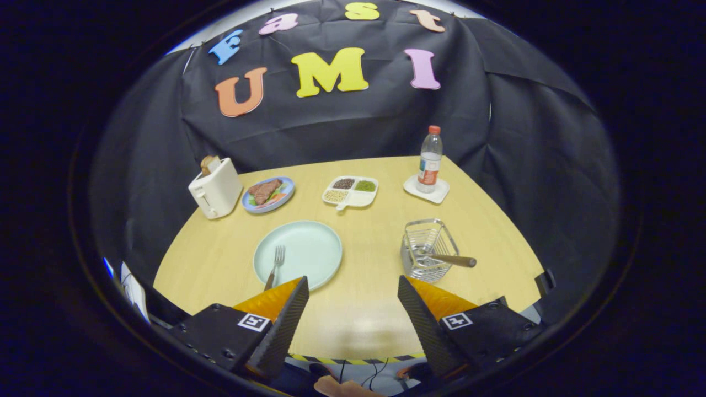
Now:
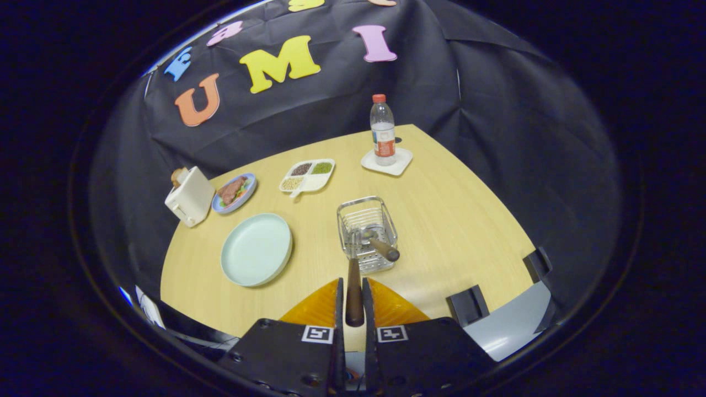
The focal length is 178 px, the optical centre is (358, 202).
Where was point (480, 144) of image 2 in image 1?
[500, 179]
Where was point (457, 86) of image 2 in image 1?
[488, 123]
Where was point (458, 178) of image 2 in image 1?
[486, 210]
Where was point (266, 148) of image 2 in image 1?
[300, 155]
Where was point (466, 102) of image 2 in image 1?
[493, 138]
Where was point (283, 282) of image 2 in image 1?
[327, 291]
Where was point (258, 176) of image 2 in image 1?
[296, 182]
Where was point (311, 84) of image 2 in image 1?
[357, 99]
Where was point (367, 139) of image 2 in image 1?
[406, 165]
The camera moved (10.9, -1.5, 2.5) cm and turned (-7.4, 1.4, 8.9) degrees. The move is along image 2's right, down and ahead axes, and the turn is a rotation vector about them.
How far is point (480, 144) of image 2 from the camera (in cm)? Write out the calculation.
In image 1: (500, 179)
Lens distortion: too large to triangulate
Depth ≈ 72.3 cm
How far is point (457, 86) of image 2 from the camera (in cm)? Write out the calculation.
In image 1: (488, 123)
Lens distortion: too large to triangulate
Depth ≈ 62.2 cm
